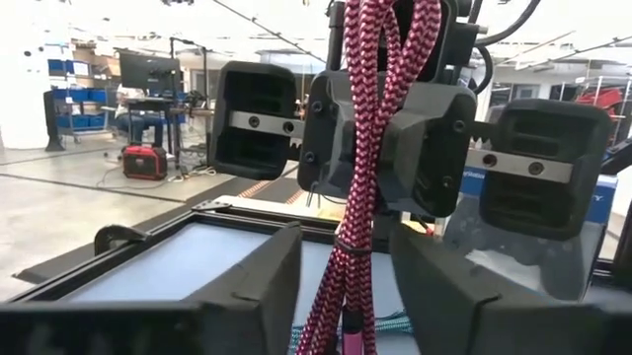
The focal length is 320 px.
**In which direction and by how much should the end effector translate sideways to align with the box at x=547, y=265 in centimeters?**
right 23.9 cm

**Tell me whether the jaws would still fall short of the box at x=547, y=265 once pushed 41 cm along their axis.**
no

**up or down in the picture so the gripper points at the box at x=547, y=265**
down

